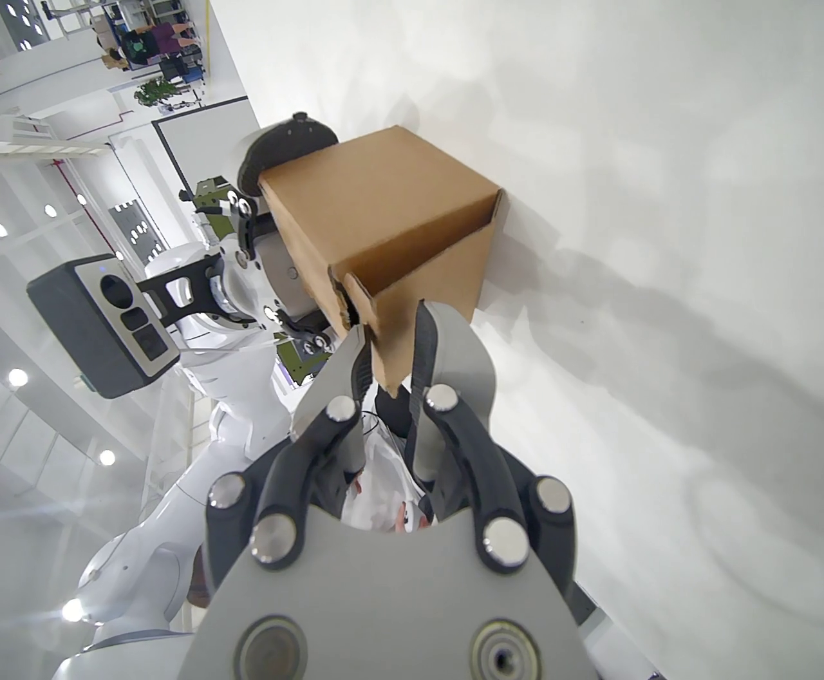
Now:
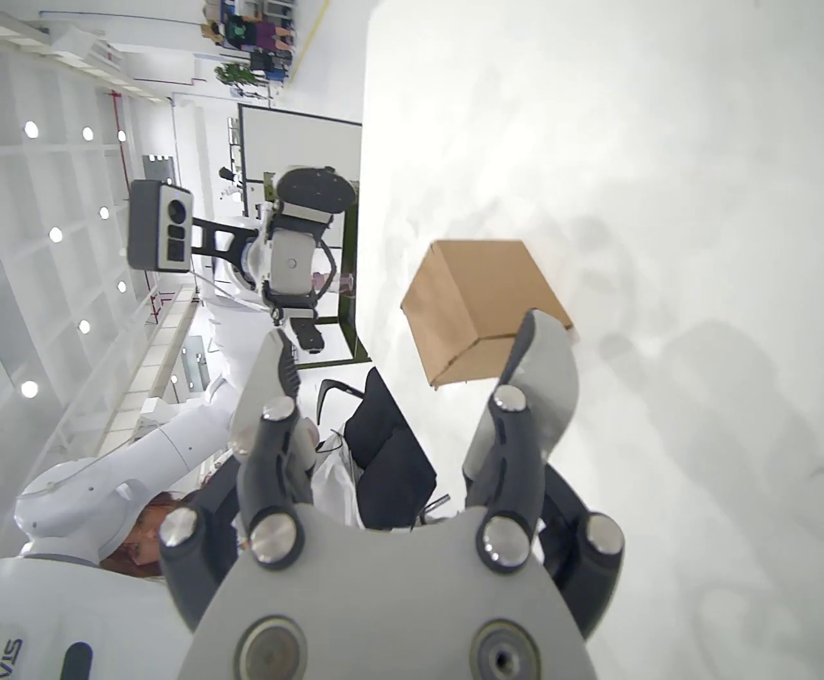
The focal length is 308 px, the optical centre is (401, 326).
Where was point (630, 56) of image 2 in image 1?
out of view
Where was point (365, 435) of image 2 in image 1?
[396, 410]
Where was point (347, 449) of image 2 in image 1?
[384, 425]
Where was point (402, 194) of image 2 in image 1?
hidden
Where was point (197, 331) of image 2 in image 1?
hidden
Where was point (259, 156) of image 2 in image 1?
[197, 167]
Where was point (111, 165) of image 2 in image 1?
[84, 230]
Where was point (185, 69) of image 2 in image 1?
[108, 108]
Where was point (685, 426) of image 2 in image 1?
[727, 387]
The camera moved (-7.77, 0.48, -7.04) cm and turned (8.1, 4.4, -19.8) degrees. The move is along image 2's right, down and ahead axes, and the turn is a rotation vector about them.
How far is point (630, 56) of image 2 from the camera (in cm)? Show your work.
Match in image 1: out of view, so can't triangulate
Estimated depth ≈ 15.3 cm
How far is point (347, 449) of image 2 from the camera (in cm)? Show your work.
Match in image 1: (384, 425)
Lens distortion: small
Without the rotation = (384, 425) rotated by (-8.1, -4.4, 19.8) degrees = (316, 459)
Disparity in x = 316 - 347 = -31 px
Pixels from centre = 316 - 401 = -85 px
Depth = (focal length × move right - pixels from centre × move ahead) / disparity = (308 × (-7.77) - (-85) × (-7.04)) / (-31) = (-2393.16 - 598.4) / (-31) = -2991.56 / (-31) = 96.5 cm
